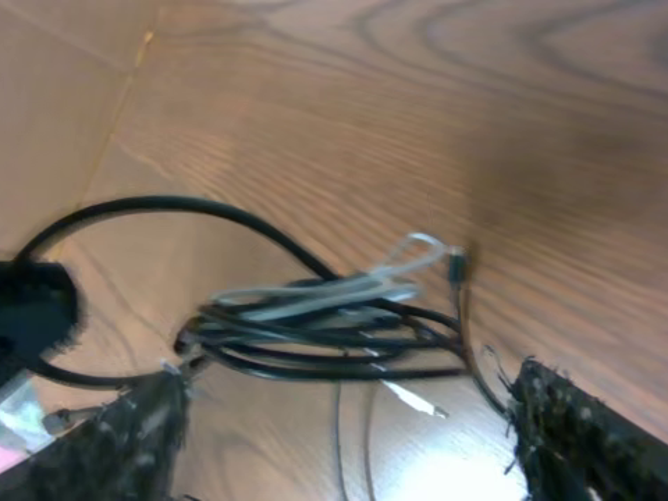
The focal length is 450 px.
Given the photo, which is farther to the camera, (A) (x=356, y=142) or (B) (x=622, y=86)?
(A) (x=356, y=142)

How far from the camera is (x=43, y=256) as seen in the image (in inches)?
33.87

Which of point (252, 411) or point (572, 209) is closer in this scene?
point (572, 209)

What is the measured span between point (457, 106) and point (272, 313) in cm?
29.9

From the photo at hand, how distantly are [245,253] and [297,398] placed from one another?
17.6 cm

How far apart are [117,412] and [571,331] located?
29.0 cm

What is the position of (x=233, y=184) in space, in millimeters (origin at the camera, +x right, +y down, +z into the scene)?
(-125, -82, 560)

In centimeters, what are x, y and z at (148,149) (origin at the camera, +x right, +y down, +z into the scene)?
(-29.9, -16.3, 72.4)

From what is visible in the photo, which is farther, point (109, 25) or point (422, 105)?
point (109, 25)

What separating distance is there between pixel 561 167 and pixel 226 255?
36.6 centimetres

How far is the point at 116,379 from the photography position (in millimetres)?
608

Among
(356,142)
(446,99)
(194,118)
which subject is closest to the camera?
(446,99)

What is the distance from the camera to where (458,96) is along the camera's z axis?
387 mm

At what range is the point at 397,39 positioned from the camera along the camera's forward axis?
0.446 m

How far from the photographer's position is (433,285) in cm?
36.2

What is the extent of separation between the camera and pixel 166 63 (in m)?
0.757

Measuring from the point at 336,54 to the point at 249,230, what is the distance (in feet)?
0.714

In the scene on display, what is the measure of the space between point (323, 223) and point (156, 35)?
1.957 ft

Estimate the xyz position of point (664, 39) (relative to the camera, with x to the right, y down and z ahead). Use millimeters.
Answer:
(221, -141, 299)

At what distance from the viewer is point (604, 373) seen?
0.277m

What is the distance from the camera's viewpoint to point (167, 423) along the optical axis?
0.089 m

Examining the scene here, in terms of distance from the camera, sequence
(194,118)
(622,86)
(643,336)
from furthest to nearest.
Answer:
(194,118)
(622,86)
(643,336)

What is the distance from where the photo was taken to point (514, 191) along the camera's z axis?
33.9 cm
